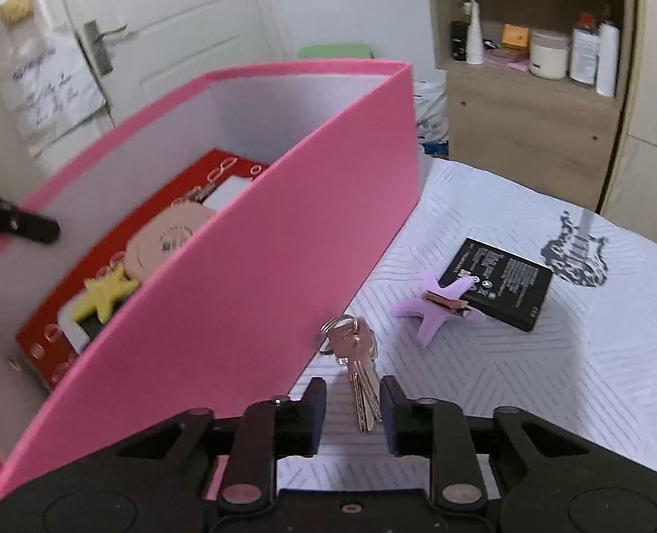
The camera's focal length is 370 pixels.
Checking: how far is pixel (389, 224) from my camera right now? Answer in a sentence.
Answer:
It's about 23.5 centimeters away.
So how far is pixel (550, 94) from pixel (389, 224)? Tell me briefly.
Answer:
79.8 centimeters or so.
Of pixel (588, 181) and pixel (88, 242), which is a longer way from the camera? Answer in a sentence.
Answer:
My answer is pixel (588, 181).
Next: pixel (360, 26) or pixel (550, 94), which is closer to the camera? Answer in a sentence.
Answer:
I'd say pixel (550, 94).
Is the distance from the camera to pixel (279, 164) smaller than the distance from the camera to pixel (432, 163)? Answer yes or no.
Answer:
Yes.
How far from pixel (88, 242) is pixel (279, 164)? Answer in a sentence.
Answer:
I'd say 21.2 centimeters.
